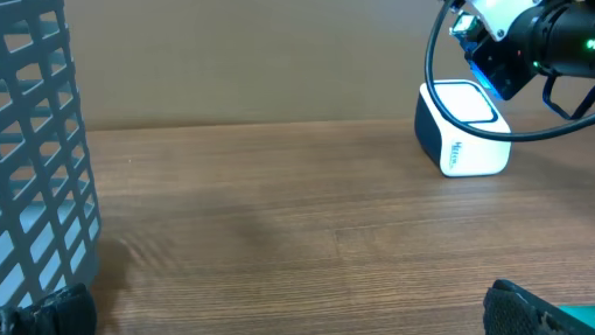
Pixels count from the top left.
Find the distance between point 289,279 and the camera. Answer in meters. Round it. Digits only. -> 0.33
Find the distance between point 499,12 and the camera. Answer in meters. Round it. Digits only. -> 0.32
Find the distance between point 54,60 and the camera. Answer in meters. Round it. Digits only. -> 0.27
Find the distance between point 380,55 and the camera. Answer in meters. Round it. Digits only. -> 0.59
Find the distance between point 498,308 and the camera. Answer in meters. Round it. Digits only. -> 0.09
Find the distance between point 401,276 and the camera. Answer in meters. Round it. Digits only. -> 0.33
